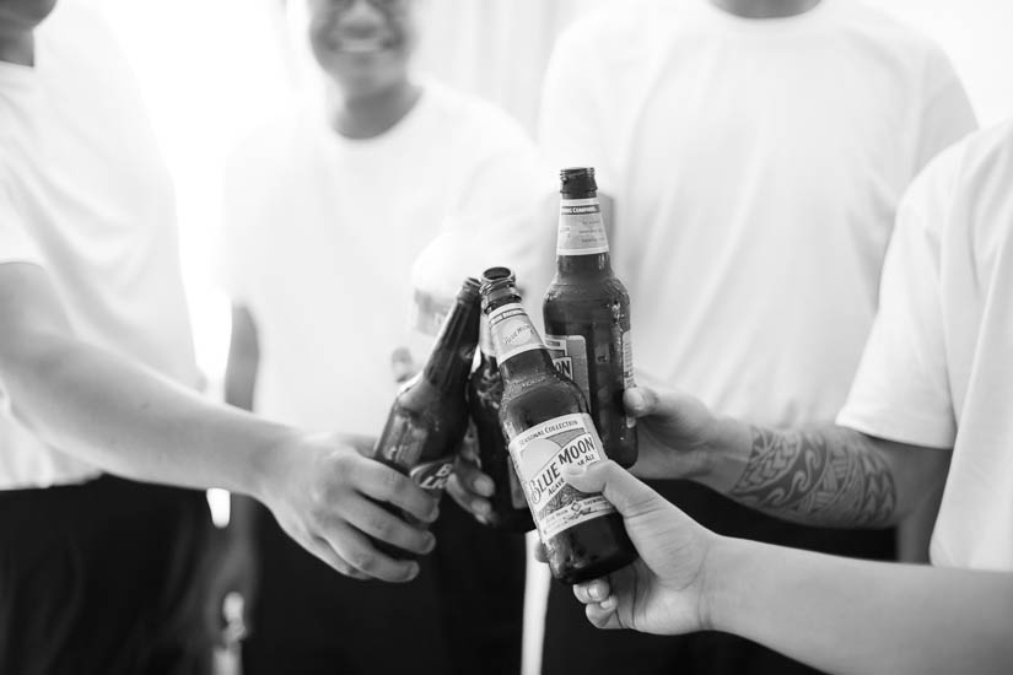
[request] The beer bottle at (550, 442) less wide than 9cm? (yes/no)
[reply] Yes.
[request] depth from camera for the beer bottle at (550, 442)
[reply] 31.4in or so.
